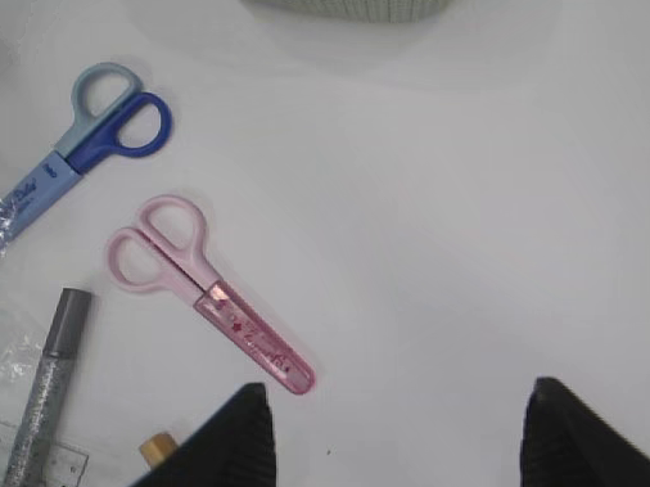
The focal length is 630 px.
With 7 cm more along my pointing direction, would I still be short of the pink scissors at (188, 274)?
Answer: yes
How far do I shift left or right to line up with the pink scissors at (188, 274)? (Unit: cm)
Answer: left 9.9
